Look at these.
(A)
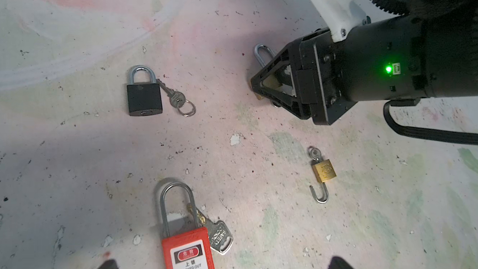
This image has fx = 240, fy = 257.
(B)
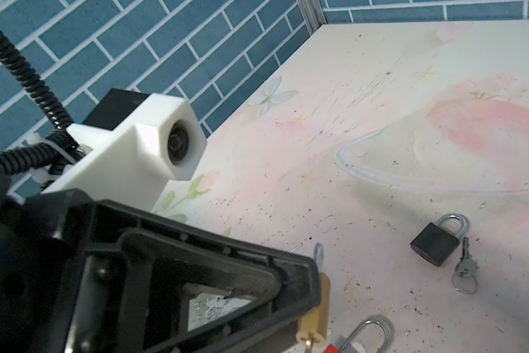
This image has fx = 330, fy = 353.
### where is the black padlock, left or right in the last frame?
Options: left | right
right

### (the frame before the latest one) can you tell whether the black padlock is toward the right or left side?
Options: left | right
left

